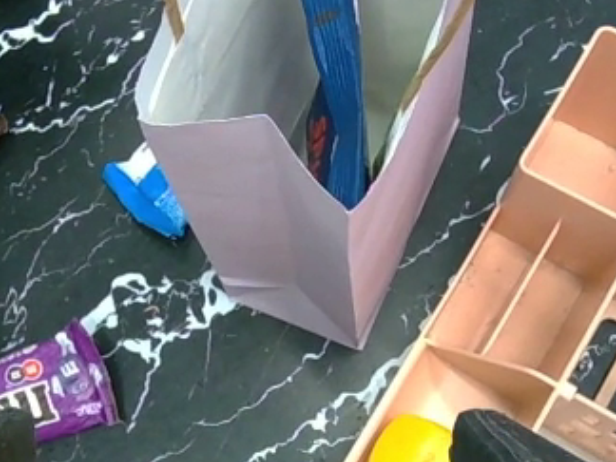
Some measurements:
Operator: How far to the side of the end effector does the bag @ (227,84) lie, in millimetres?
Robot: That's 12 mm left.
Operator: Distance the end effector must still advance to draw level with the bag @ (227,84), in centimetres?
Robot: 18.4 cm along the approach axis.
